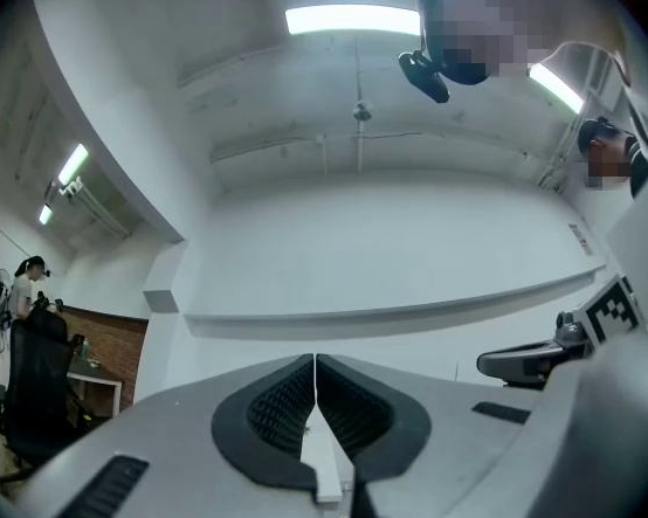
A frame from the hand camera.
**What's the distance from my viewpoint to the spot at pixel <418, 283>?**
Depth: 1165 millimetres.

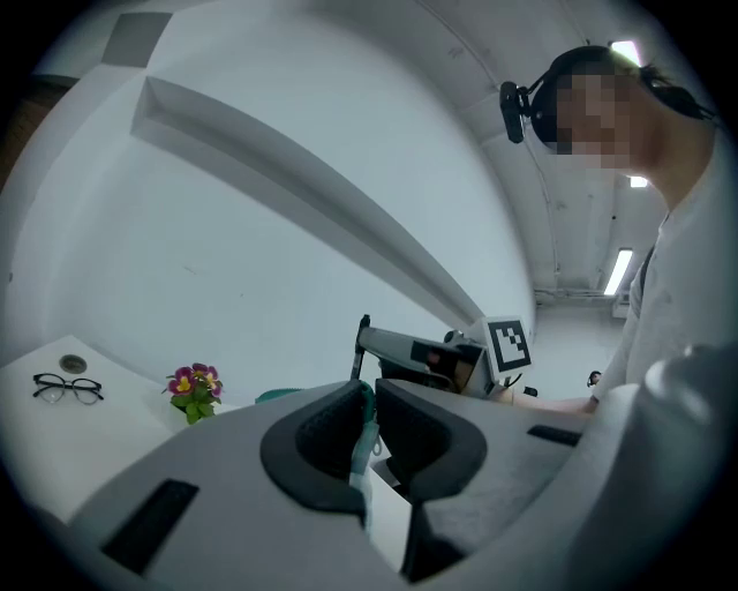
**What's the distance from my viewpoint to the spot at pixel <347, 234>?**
Depth: 661 millimetres.

